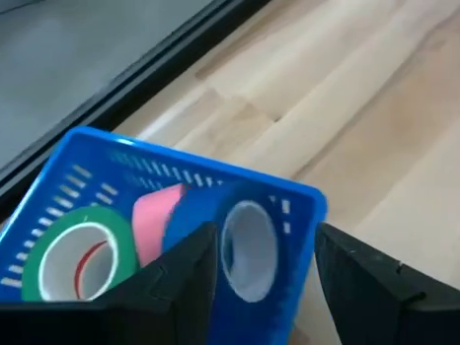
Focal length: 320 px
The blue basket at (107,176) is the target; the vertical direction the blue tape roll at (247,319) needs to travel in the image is up.
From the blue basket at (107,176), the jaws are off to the right as seen in the photo.
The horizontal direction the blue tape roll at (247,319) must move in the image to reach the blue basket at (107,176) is left.
